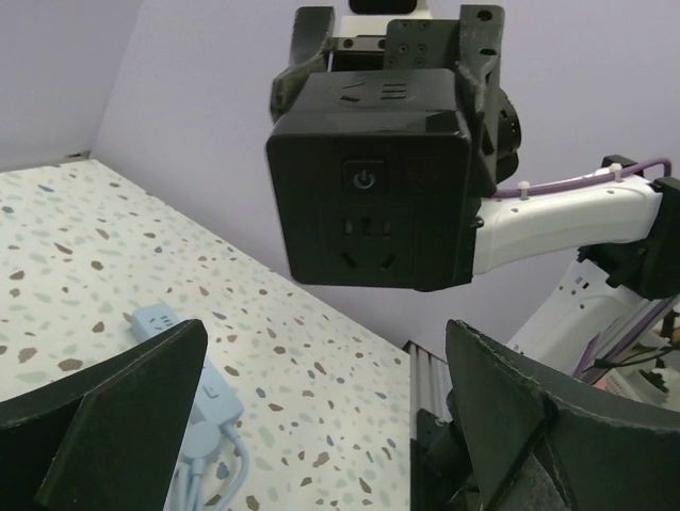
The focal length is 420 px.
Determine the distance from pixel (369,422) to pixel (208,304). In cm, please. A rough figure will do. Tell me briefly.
Estimated: 29 centimetres.
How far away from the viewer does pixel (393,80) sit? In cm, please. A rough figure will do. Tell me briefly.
15 centimetres from the camera.
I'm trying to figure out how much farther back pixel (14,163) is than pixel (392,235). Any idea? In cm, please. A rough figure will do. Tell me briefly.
Depth difference is 51 centimetres.
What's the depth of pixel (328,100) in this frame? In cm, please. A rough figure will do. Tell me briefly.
Around 14 centimetres.
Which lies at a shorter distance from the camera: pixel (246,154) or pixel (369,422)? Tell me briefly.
That's pixel (369,422).
